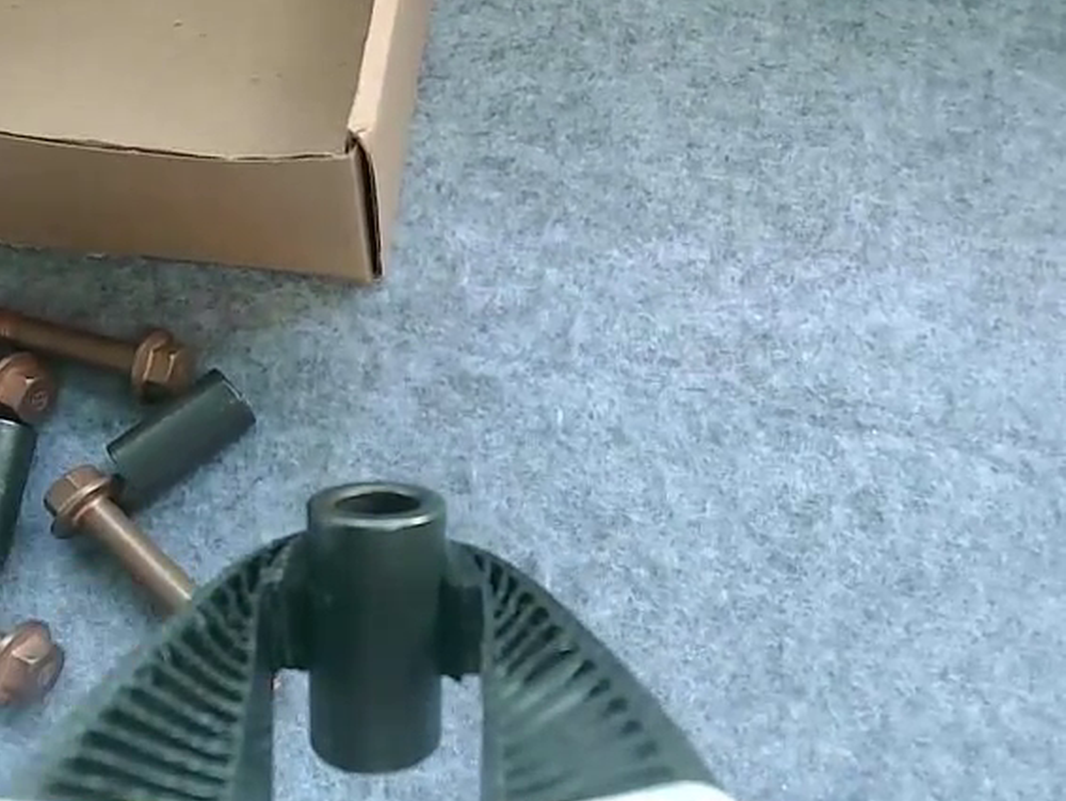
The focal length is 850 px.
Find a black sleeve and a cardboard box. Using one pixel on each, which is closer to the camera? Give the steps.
Black sleeve: pixel (371, 641), depth ≈ 10.8 cm
Cardboard box: pixel (142, 178), depth ≈ 20.0 cm
Depths: 10.8 < 20.0
Answer: black sleeve
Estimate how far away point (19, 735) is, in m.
0.206
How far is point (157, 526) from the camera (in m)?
0.223
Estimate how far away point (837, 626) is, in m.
0.218
